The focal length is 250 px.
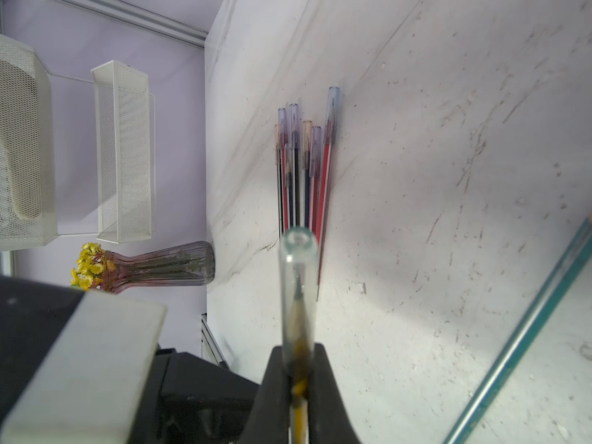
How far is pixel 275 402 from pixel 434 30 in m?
0.199

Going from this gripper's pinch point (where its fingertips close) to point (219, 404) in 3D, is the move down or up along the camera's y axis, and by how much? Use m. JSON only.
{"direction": "down", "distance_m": 0.029}

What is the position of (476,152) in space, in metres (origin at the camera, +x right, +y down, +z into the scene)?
(0.099, -0.035, 0.136)

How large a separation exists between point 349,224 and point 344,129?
0.079 m

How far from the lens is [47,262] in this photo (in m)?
0.539

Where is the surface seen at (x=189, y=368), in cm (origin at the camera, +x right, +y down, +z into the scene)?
(-5.2, 6.6, 12.3)

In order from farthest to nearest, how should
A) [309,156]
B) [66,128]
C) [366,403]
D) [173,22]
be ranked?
1. [173,22]
2. [66,128]
3. [309,156]
4. [366,403]

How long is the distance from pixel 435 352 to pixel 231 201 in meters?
0.412

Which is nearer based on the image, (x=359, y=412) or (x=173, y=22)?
(x=359, y=412)

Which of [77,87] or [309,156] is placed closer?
[309,156]

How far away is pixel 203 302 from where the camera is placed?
0.738 meters

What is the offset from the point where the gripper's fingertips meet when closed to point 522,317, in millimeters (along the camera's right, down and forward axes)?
(110, -5, 26)

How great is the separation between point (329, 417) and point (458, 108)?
0.517ft

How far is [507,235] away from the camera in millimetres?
126

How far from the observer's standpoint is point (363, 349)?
0.211 meters

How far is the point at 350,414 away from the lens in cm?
22.7

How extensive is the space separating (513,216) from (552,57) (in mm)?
68

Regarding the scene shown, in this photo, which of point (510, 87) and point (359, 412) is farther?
point (359, 412)

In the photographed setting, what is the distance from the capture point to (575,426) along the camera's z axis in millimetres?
109

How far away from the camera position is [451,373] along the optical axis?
0.151m

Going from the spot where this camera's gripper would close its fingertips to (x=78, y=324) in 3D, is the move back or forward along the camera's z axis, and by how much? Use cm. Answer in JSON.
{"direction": "back", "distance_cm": 3.9}

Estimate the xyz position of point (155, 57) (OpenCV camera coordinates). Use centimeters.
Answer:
(-35.2, -38.5, 61.5)

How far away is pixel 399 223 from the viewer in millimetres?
177

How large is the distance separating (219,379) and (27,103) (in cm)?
58.0

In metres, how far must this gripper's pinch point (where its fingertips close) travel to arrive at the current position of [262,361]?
0.328

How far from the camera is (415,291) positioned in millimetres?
169

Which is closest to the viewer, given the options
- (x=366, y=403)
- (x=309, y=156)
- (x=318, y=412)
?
(x=318, y=412)
